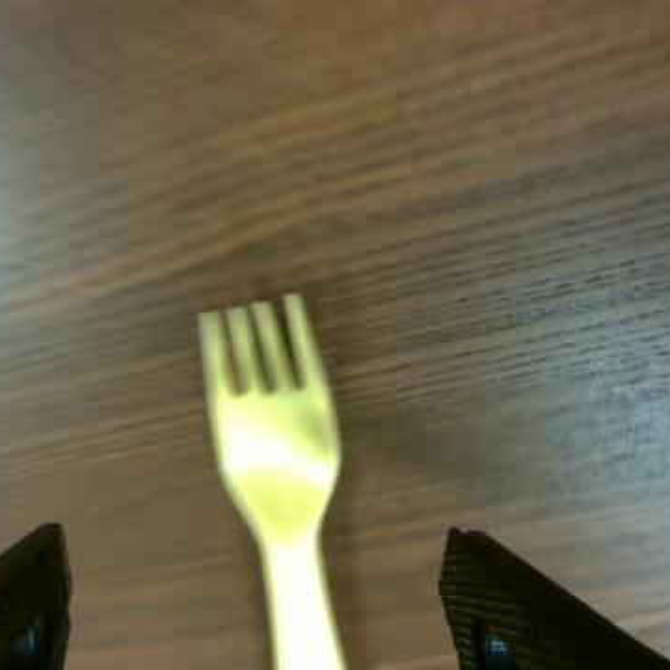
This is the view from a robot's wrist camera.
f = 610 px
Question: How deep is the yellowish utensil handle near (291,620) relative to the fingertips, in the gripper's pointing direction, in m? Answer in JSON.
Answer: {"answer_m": 0.040}

